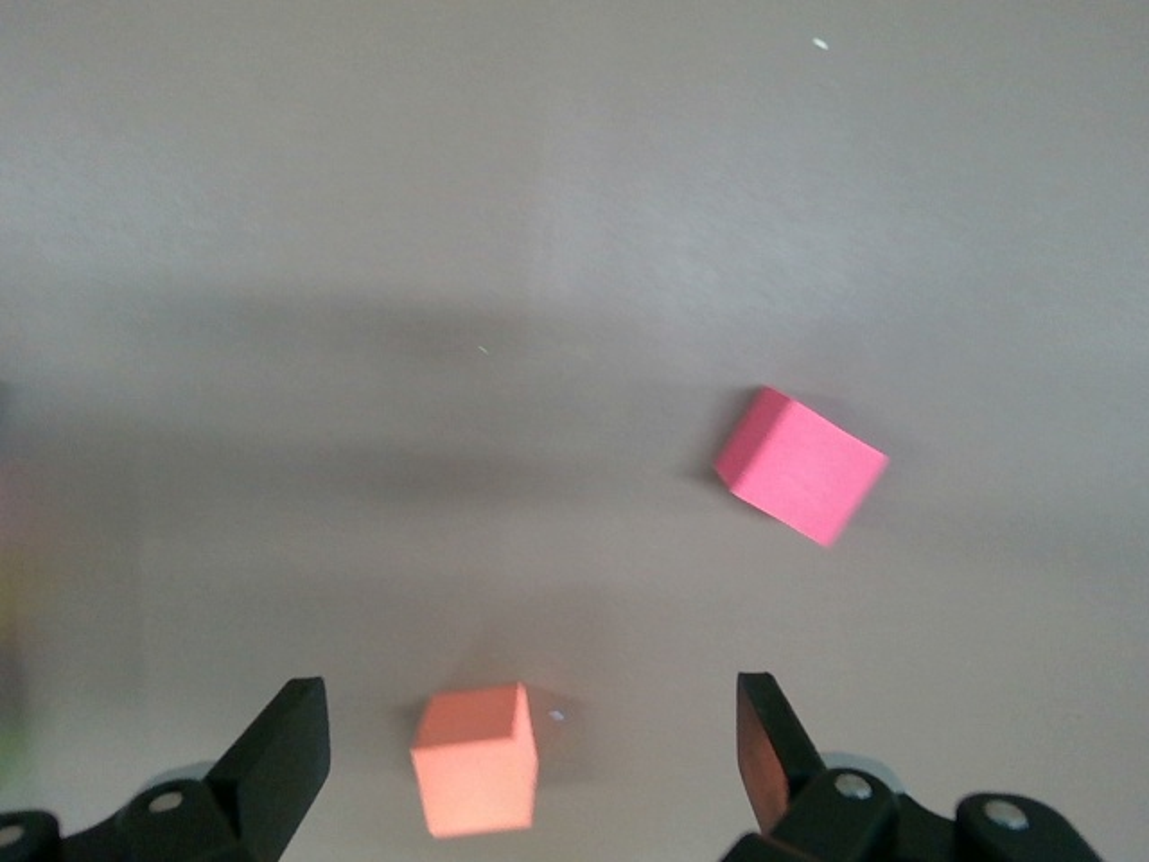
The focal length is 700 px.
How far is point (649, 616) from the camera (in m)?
0.451
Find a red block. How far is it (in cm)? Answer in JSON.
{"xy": [473, 753], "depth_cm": 40.6}
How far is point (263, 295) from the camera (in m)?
0.411
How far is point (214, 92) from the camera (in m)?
0.388
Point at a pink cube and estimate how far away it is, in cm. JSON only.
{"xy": [787, 462], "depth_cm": 37.2}
